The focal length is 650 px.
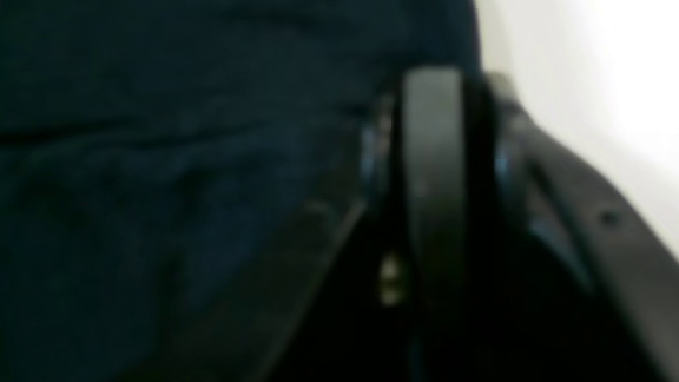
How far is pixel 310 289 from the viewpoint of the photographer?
0.242 feet

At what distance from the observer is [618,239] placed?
0.073 metres

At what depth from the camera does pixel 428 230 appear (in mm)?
97

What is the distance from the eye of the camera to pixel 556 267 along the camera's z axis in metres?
0.080

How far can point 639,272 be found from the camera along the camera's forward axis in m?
0.067

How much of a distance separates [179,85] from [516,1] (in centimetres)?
6.6

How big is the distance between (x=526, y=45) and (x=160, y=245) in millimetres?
75

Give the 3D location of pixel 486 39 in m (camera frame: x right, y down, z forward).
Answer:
(0.027, -0.028, 0.114)

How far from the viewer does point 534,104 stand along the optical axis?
108 millimetres

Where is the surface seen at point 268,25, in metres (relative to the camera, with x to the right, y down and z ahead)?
(-0.013, -0.032, 0.129)

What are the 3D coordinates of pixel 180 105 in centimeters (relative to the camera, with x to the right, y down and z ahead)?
(-2.9, -1.6, 13.1)

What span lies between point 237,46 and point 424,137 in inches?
1.93

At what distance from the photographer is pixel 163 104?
13.2 cm

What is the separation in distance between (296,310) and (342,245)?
0.014m

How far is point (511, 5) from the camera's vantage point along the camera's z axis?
4.48 inches

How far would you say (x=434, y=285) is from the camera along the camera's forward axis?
3.85 inches
